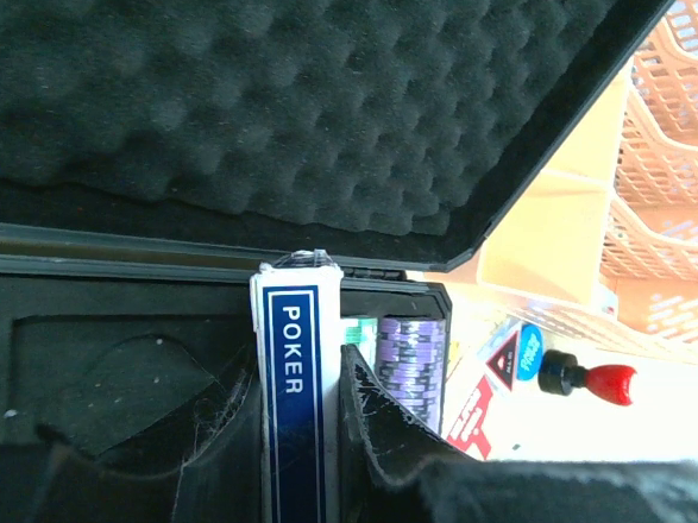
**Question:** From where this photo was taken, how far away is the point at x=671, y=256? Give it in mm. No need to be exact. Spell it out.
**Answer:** four hundred forty-three millimetres

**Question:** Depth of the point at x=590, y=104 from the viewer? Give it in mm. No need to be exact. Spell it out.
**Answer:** two hundred thirty-six millimetres

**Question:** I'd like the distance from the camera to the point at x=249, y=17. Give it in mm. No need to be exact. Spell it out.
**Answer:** one hundred forty-nine millimetres

